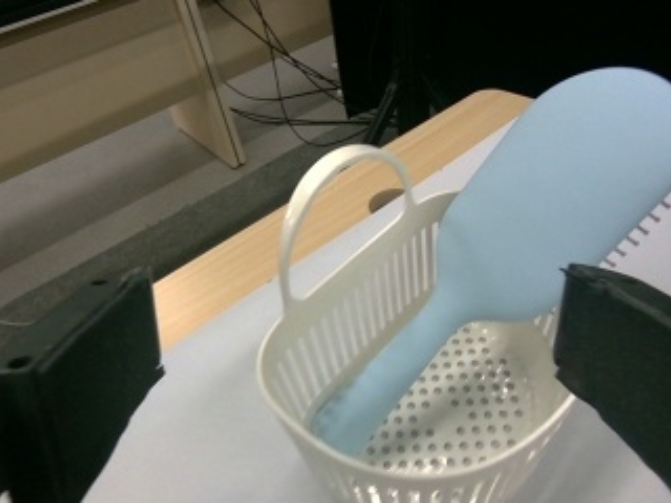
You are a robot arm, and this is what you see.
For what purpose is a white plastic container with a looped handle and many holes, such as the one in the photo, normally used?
It is normally used to hold and carry small items while allowing water or air to pass through.
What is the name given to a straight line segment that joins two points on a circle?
A straight line segment that joins two points on a circle is called a chord.
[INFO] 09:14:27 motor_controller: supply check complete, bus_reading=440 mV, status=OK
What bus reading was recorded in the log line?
440 mV
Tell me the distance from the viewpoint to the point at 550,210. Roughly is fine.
8 inches
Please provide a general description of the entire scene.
A white plastic basket with a looped handle stands on a pale surface, with a light blue, paddle-shaped object resting inside it. Dark gripper fingers appear at the left and right edges of the photo. Wooden furniture, a grey floor and loose black cables are visible in the background.
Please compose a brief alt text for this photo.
A light blue, paddle-like object leans inside a white basket between two dark gripper fingers.
